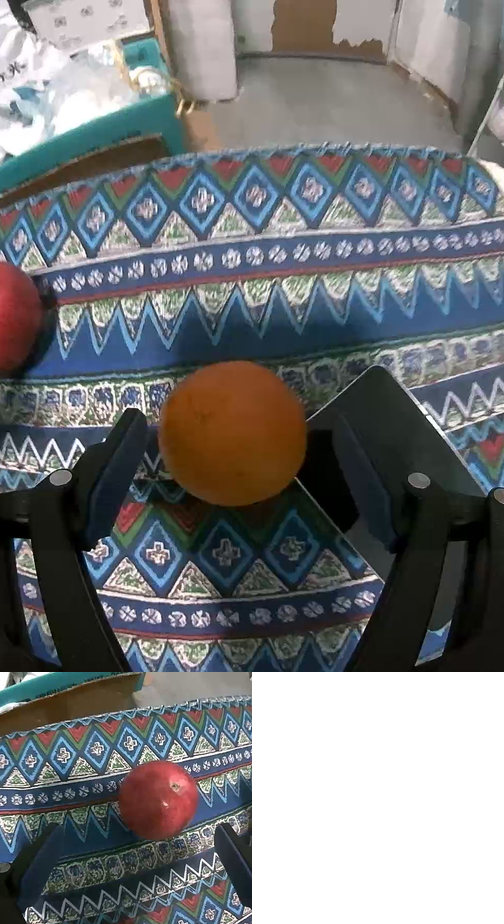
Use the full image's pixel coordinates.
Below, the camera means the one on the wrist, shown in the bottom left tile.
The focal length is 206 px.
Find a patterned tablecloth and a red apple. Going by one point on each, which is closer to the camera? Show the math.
Patterned tablecloth: pixel (79, 756), depth ≈ 21.0 cm
Red apple: pixel (158, 800), depth ≈ 15.2 cm
Comparison: 15.2 < 21.0
Answer: red apple
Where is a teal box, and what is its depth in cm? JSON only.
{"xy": [73, 679], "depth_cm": 32.7}
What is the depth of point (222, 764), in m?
0.244
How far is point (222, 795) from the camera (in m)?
0.233
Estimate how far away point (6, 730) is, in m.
0.339
